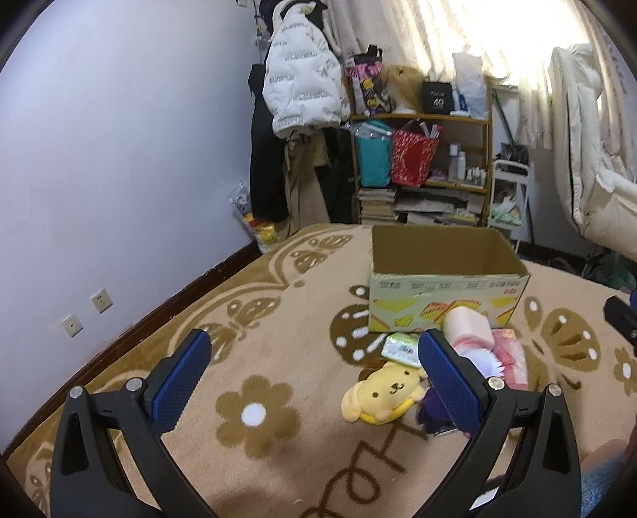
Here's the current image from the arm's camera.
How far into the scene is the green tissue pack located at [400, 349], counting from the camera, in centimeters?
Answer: 26.8 cm
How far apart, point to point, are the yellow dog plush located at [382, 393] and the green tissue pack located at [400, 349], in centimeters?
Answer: 5.7 cm
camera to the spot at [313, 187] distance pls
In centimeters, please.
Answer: 124.4 cm
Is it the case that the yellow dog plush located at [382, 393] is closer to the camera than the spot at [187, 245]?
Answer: yes
